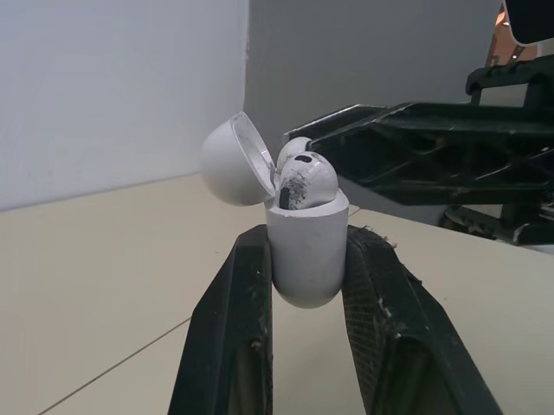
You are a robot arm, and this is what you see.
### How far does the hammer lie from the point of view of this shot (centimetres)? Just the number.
not in the image

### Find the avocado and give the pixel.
no avocado visible

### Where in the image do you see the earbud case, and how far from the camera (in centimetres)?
<302, 259>, 7.7 cm

